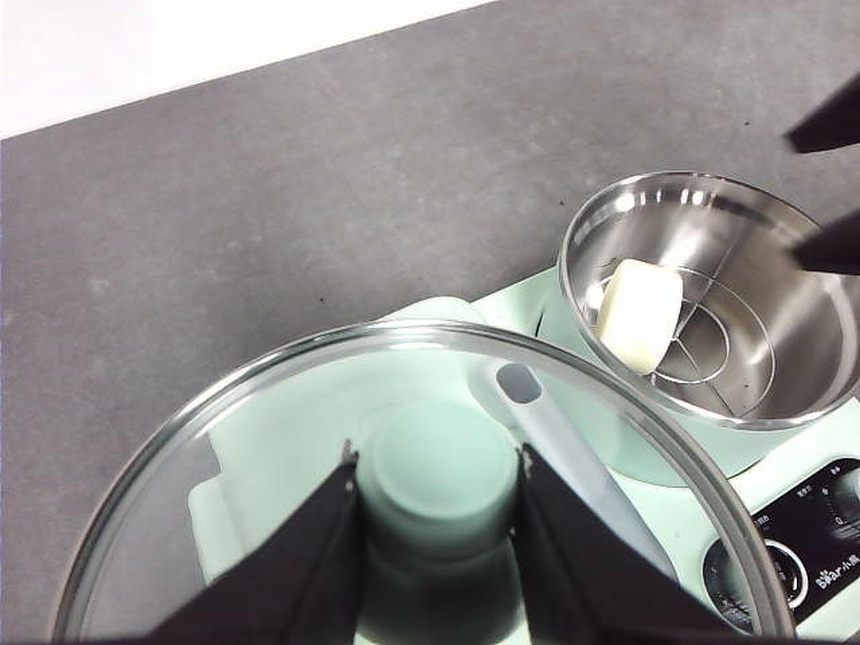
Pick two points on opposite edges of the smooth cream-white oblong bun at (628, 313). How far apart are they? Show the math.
Real size: about 4.1 cm
Edges: (600, 306), (676, 326)
Apparent size = sqrt((676 - 600)^2 + (326 - 306)^2) = 79 px
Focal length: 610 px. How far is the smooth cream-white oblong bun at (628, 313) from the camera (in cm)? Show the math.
Distance from the camera = focal length * real size / apparent size = 610 * 4.1 / 79 = 31.7 cm
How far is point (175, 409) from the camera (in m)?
0.407
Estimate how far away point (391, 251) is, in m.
0.491
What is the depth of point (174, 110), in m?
0.569
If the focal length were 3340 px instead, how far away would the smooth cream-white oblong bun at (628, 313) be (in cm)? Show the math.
Distance from the camera = focal length * real size / apparent size = 3340 * 4.1 / 79 = 173.3 cm
